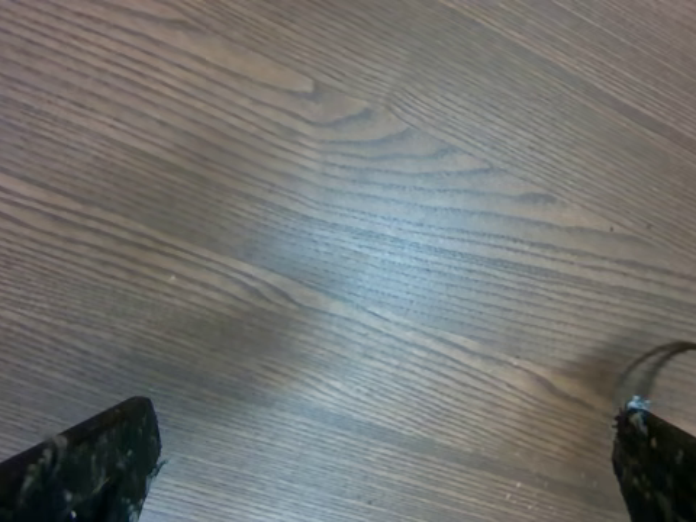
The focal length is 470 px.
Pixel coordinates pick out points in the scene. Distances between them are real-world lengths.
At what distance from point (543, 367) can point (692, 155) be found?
21.2 cm

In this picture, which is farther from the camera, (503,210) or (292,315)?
(503,210)

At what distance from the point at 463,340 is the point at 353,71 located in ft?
0.63

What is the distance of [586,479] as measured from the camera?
33.5 centimetres

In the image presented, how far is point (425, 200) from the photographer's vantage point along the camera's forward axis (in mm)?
314

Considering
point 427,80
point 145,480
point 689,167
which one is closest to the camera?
point 145,480

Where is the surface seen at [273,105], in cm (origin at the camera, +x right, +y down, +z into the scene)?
(-4.6, -9.7, 29.9)

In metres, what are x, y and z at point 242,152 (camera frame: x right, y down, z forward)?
(-0.064, -0.066, 0.296)

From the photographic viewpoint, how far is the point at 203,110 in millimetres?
292

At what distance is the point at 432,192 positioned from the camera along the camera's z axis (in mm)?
315

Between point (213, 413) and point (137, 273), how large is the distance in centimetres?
9.5

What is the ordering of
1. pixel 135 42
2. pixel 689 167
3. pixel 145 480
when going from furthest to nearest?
pixel 689 167 → pixel 135 42 → pixel 145 480

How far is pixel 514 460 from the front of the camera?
1.067ft

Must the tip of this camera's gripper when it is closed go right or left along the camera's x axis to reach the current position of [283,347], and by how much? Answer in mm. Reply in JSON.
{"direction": "left", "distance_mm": 48}

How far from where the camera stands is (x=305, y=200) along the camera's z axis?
30.2 centimetres

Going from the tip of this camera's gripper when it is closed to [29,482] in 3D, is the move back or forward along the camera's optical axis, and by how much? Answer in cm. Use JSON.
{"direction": "back", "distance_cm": 2.8}

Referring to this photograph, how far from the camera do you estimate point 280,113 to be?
11.78 inches

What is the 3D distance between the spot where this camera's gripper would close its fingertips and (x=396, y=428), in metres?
0.23

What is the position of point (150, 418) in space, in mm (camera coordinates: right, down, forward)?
(-39, 32, 98)

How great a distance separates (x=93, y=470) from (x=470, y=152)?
29.2 centimetres

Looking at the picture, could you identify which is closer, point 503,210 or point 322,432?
point 322,432

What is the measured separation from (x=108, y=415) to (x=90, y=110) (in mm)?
250

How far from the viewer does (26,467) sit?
6.9cm

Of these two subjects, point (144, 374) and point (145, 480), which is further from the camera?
point (144, 374)

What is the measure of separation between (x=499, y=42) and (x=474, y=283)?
6.74 inches

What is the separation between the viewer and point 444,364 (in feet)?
1.04

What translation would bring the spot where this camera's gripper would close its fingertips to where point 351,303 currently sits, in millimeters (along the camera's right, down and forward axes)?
(-5, -6, 211)
